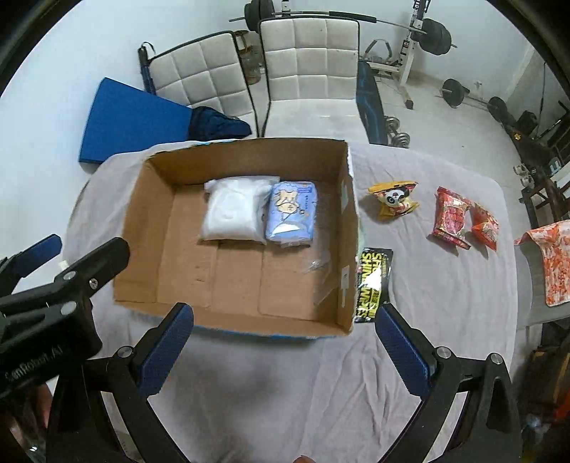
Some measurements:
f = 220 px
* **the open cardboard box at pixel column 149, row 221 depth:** 332 mm
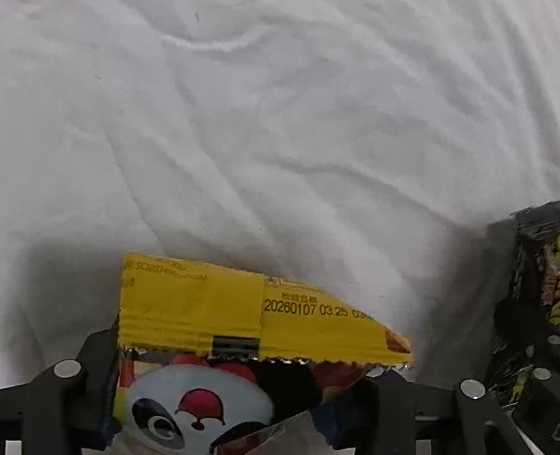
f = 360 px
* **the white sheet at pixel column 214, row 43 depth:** 115 mm
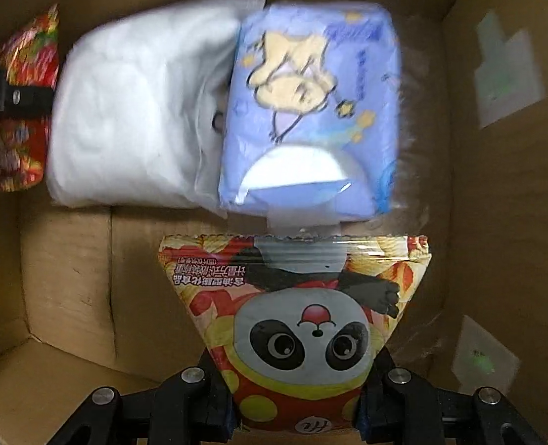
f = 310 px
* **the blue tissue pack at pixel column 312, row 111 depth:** 111 mm
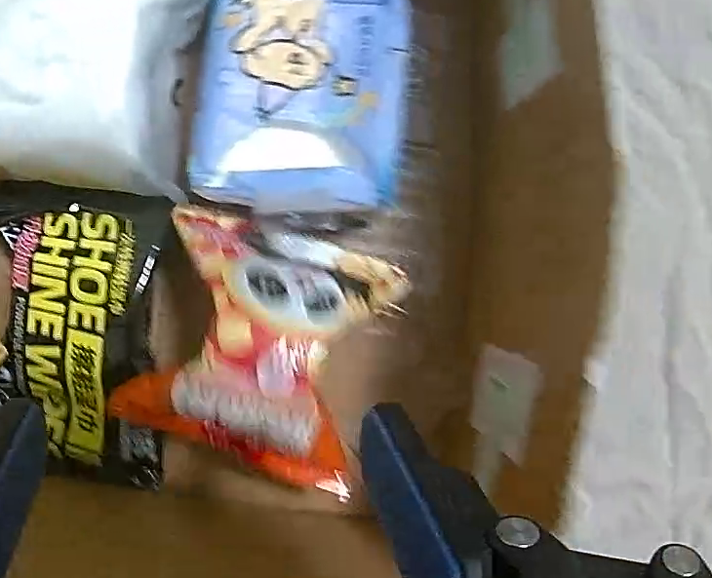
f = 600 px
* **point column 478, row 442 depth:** 198 mm
